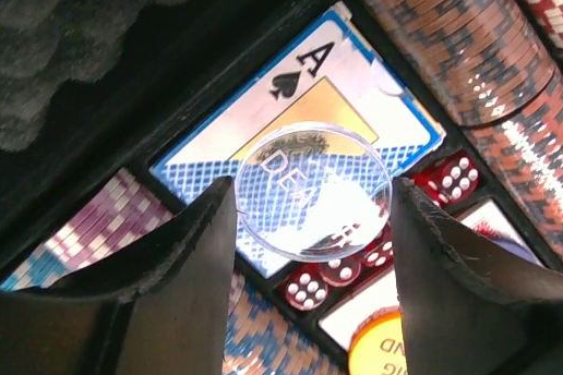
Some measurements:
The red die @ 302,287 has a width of 2 cm.
